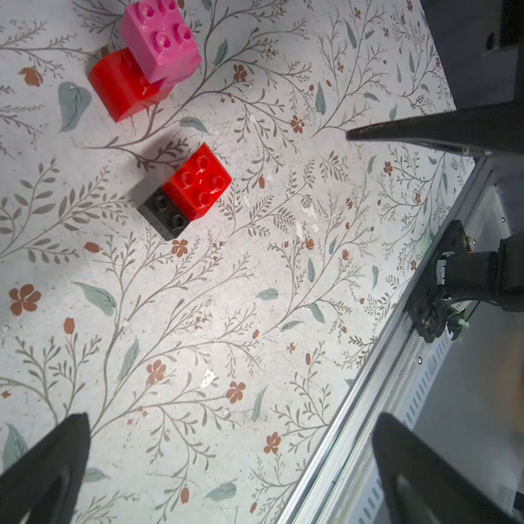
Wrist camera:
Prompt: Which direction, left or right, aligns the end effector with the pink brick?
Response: left

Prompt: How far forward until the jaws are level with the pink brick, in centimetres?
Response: 13.9 centimeters

